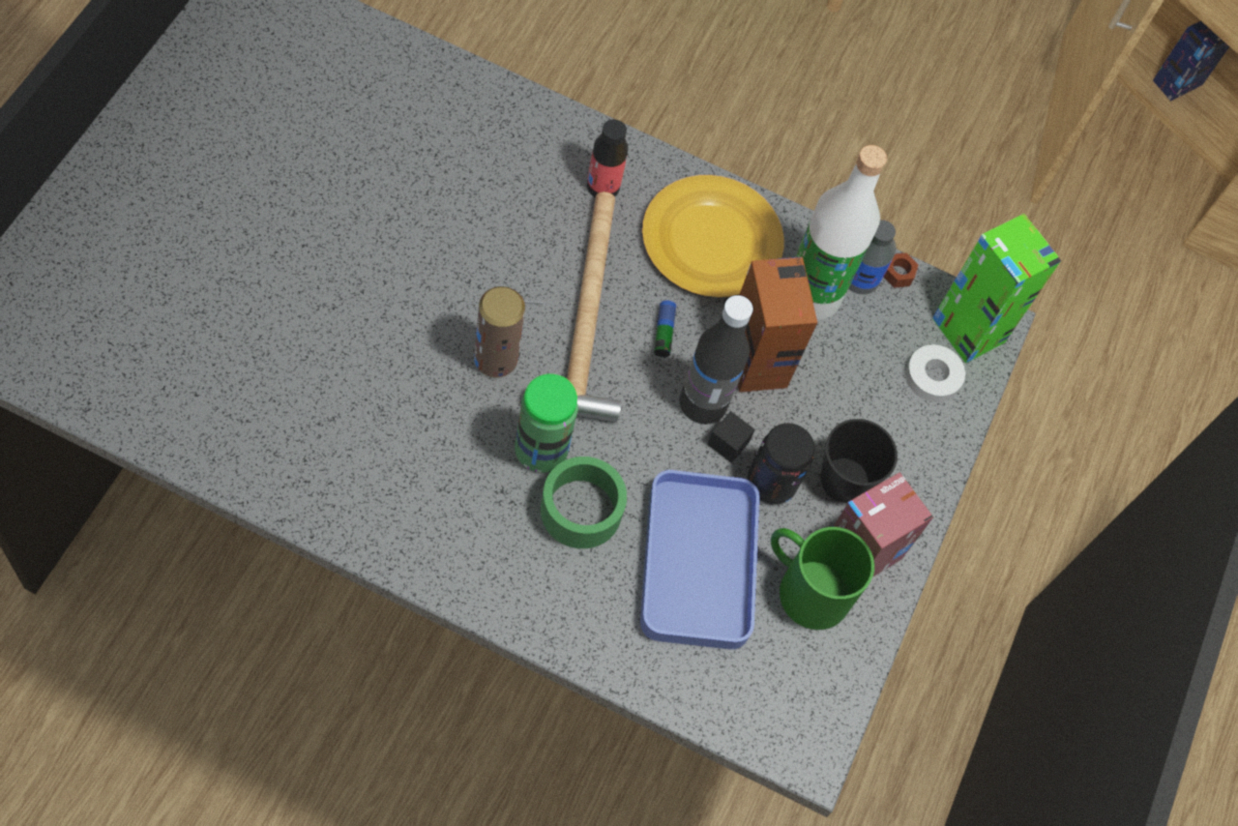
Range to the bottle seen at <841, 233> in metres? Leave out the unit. 1.92
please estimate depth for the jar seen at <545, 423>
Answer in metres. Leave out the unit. 1.83
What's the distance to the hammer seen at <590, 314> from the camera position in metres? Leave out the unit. 2.02
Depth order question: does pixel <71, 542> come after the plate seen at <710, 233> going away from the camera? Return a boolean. true
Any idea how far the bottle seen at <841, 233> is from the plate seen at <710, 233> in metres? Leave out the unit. 0.25
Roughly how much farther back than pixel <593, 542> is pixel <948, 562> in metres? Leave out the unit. 0.94
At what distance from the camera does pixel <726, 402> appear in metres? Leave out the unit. 1.97
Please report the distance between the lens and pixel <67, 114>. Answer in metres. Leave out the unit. 2.02
